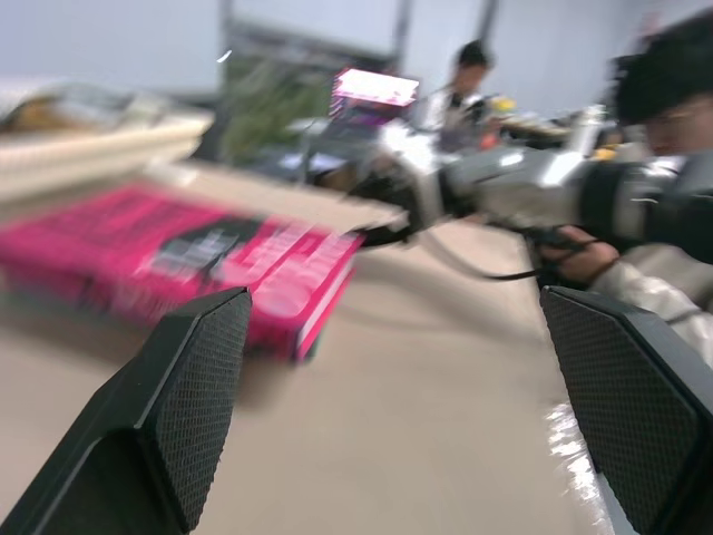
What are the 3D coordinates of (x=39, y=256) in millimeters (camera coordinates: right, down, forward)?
(-207, -9, 284)

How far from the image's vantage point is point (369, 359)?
335 mm

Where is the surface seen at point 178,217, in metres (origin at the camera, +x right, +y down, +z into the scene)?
(-0.148, -0.044, 0.366)

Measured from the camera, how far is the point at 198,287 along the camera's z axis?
28.2 centimetres

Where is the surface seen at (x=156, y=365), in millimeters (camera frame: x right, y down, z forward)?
(-30, 14, 66)

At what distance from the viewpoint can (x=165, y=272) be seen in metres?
0.287

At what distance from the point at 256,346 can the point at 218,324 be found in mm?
197

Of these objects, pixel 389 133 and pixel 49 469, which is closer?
pixel 49 469

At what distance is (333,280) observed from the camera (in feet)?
1.037

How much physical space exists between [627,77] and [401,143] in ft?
2.173

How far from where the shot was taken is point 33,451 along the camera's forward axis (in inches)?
8.67

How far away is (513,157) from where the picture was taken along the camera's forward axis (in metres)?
0.392

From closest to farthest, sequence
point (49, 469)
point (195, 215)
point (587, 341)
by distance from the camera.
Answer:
point (49, 469) < point (587, 341) < point (195, 215)

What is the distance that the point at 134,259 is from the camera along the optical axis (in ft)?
0.963

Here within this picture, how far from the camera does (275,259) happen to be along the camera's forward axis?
327 millimetres

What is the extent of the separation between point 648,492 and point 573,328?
1.25 inches

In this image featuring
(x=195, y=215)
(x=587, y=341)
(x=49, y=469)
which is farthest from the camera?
(x=195, y=215)

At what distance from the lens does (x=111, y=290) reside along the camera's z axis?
0.948 ft

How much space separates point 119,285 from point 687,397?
30.4 cm

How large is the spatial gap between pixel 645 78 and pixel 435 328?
28.76 inches

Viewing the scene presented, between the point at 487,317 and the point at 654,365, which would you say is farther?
the point at 487,317

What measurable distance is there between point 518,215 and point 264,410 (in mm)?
266

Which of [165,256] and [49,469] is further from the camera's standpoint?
[165,256]
